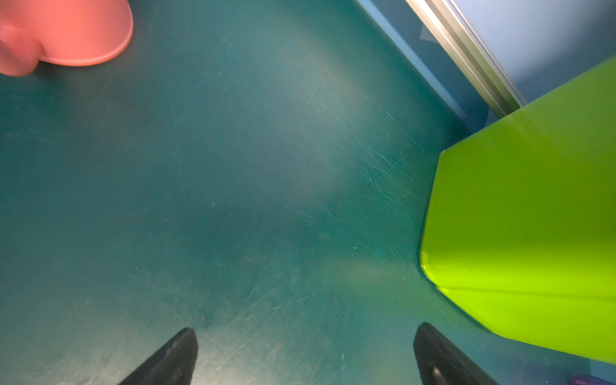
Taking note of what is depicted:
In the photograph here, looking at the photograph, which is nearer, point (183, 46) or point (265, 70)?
point (183, 46)

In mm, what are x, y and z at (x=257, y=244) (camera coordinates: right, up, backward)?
(-43, -30, -199)

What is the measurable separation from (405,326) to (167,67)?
357mm

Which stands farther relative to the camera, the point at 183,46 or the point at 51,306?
the point at 183,46

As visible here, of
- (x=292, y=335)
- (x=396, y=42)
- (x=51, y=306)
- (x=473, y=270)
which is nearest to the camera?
(x=51, y=306)

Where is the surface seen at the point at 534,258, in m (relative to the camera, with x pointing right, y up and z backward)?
(0.204, -0.040, -0.189)

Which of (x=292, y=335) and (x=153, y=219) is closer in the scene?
(x=153, y=219)

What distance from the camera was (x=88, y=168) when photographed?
15.5 centimetres

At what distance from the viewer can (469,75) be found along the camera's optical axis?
31.2 centimetres

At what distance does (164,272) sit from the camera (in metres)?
0.164

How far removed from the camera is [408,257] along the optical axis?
0.284m

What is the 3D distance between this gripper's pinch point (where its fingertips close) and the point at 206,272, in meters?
0.114

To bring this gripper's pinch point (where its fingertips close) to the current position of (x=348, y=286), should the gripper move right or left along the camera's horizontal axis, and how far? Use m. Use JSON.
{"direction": "right", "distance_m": 0.049}

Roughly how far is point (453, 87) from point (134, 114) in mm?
464

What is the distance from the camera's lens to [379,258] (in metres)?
0.261

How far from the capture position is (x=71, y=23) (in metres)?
0.134

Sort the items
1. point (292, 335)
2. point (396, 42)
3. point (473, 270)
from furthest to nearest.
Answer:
point (396, 42), point (473, 270), point (292, 335)

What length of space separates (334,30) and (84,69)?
277 mm

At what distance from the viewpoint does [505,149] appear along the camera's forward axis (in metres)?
0.260

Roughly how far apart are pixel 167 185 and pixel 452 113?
18.61 inches

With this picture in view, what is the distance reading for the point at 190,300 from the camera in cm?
16.9

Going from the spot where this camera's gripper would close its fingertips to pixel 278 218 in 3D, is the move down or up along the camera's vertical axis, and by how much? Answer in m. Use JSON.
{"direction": "up", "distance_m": 0.042}

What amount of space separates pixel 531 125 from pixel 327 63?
25.0cm

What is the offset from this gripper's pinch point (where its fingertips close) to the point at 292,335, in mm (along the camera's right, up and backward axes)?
(-9, -58, -105)

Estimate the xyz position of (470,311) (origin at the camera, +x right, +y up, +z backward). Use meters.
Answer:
(0.233, -0.133, -0.300)

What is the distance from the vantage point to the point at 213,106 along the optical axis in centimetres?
20.3

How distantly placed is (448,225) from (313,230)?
0.590ft
